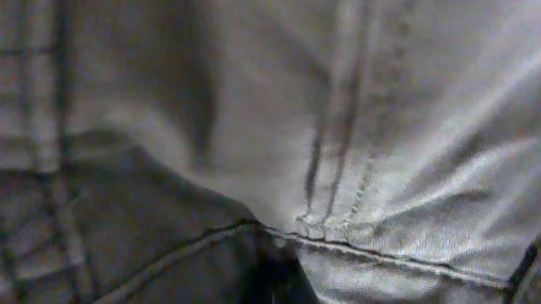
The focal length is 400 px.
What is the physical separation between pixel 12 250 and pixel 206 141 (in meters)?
0.061

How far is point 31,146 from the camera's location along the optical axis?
0.103m

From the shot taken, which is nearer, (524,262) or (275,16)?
(275,16)

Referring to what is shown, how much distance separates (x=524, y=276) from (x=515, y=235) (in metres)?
0.014

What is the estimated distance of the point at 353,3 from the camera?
8.7 cm

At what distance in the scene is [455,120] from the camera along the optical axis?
0.097 meters

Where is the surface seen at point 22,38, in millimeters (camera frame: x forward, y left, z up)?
(94, 58, 27)

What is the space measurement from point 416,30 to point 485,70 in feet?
0.067

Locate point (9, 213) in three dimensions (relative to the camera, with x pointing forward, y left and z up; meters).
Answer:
(0.107, 0.069, -0.016)

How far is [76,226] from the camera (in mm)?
109

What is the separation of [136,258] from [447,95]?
9.1 cm

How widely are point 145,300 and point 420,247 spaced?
0.076 metres

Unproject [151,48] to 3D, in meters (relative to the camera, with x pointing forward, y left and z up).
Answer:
(0.095, 0.028, 0.025)

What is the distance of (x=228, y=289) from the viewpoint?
4.16 inches

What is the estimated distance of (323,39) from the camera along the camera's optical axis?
91 mm

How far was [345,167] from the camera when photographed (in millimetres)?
101

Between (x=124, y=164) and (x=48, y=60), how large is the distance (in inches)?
1.22

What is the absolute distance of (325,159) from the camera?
0.329 ft

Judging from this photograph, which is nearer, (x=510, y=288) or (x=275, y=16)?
(x=275, y=16)

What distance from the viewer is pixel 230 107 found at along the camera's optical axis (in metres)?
0.097
